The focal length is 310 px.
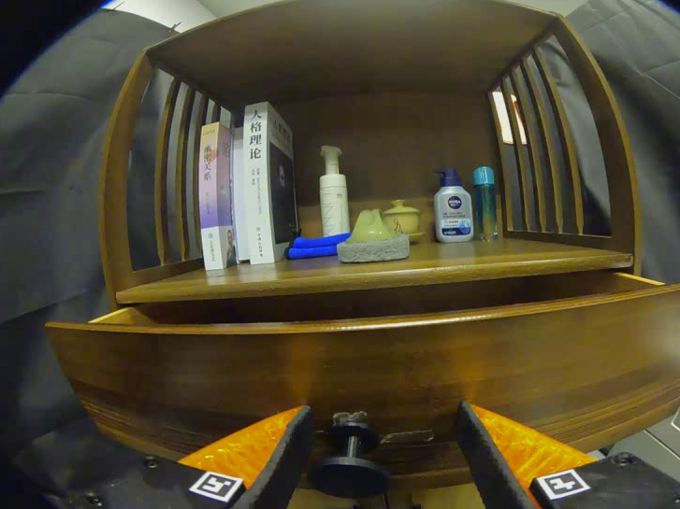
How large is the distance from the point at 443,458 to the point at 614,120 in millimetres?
367

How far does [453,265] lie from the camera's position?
233mm

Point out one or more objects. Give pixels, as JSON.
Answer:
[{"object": "wooden cabinet", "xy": [383, 44]}]

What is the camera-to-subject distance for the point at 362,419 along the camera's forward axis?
0.415 ft

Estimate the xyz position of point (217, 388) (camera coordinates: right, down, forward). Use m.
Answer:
(-0.068, 0.077, 0.138)

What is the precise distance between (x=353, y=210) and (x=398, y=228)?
132 millimetres

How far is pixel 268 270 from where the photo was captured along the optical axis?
1.048 ft

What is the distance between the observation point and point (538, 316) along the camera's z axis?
0.115 m

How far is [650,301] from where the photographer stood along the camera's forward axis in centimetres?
10.5

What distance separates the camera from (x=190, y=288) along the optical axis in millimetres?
259

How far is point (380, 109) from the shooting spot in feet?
1.826

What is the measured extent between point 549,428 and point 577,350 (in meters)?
0.059

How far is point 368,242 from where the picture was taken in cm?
30.2

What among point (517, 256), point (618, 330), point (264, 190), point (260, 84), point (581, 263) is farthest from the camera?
point (260, 84)

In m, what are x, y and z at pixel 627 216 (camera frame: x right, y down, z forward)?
(0.269, -0.056, 0.195)

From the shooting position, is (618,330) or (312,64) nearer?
(618,330)

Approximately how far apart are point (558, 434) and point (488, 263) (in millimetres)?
159

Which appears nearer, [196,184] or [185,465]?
[185,465]
